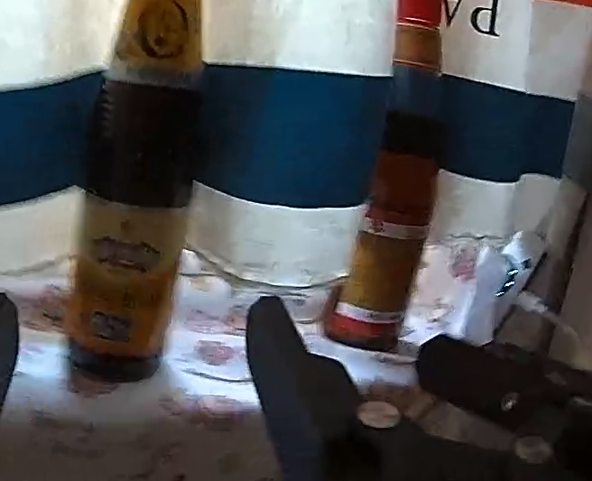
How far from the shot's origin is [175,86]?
0.25 m

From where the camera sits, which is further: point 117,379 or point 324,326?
point 324,326

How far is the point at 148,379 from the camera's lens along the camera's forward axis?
29.1cm

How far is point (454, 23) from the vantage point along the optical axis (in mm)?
355

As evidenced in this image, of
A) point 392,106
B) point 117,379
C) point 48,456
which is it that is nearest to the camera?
point 48,456

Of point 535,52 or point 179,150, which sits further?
point 535,52

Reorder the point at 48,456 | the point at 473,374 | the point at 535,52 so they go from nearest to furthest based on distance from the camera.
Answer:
the point at 473,374 → the point at 48,456 → the point at 535,52

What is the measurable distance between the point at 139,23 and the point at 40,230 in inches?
4.87

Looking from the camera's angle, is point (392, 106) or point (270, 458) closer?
point (270, 458)

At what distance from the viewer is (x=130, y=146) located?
25.4cm

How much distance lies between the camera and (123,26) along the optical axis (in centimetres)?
24.5

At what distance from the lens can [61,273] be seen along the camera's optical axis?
0.30m

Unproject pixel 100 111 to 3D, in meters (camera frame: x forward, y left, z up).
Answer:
(0.253, 0.094, 0.063)

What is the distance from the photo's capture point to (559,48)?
0.39 meters

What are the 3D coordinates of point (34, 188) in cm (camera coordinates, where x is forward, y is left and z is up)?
(26.3, 13.4, 2.6)

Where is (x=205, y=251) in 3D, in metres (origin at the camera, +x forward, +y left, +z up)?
(0.293, 0.048, -0.006)

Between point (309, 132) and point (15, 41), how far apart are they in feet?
0.48

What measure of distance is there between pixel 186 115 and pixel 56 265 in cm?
11.4

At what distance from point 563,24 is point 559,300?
0.22m

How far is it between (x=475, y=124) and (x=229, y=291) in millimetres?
210

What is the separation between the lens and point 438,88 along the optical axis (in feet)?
1.20

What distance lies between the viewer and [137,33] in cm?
24.2

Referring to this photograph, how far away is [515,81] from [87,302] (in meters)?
0.31
